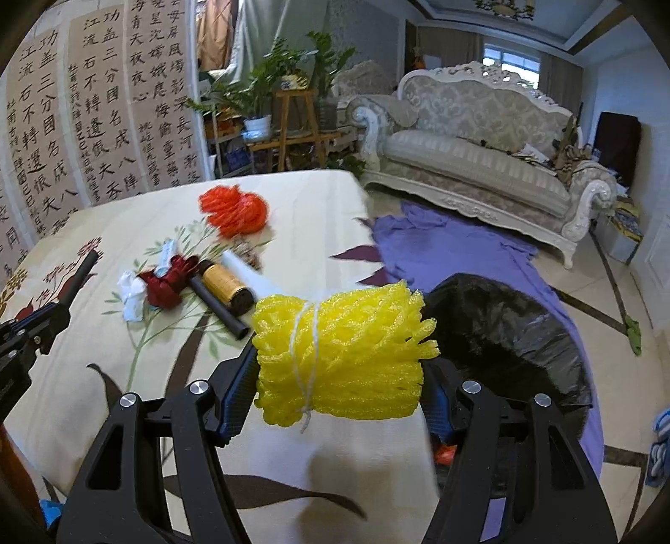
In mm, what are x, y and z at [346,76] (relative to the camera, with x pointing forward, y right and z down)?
(2590, 141, -2449)

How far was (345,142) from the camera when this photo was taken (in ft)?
8.379

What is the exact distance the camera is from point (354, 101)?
4.955 feet

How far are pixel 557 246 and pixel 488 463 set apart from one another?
178.3 centimetres

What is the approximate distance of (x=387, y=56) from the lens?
3200 mm

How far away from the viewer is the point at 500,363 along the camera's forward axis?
0.292 meters

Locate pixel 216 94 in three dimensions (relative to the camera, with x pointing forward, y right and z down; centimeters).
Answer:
(107.6, -64.9, -97.2)

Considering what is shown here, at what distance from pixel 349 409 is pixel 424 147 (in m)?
1.644

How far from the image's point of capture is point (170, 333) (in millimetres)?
182

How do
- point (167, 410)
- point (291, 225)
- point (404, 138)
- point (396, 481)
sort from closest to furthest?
point (167, 410), point (396, 481), point (291, 225), point (404, 138)

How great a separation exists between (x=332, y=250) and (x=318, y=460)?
191mm

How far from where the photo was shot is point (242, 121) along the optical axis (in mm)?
1269

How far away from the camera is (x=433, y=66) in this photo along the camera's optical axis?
3.682 metres

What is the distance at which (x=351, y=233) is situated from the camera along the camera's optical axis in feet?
0.936

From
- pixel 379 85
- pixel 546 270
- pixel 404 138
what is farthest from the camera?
pixel 379 85

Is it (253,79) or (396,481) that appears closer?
(396,481)

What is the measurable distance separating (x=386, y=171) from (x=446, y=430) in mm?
1784

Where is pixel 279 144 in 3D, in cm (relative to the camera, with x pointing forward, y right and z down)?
(126.7, -30.3, -68.6)

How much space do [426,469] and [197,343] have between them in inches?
7.17

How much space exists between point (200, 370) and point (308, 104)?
1416 mm

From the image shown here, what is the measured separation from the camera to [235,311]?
19.2 cm

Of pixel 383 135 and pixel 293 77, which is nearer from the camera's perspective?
pixel 293 77

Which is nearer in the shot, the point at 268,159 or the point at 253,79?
the point at 253,79
